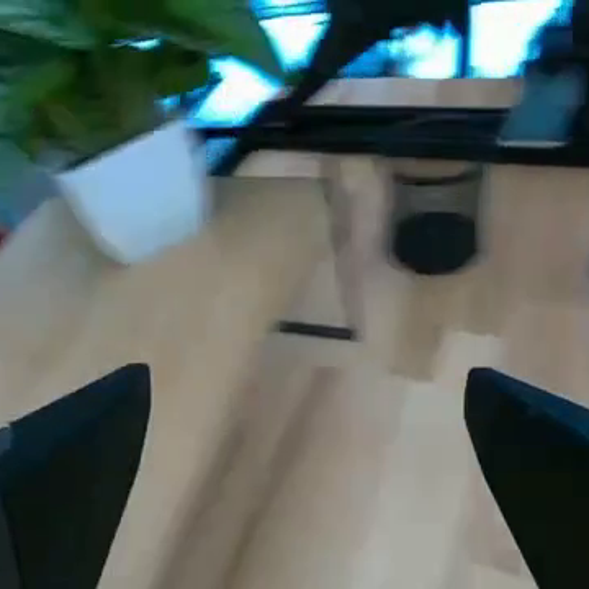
Question: Up or down, and how much, to bring the fingers in line with the plain white pot near (136, 190) in the wrist camera picture, in cm? Format: JSON Count down as positive.
Answer: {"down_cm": -1.3}

Question: How far in the gripper's pointing direction does the plain white pot near (136, 190) lie beyond the fingertips, in cm? Format: JSON
Answer: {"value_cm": 19.5}

Question: With respect to the gripper, is the plain white pot near (136, 190) located on the left or on the right? Format: JSON
Answer: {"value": "left"}

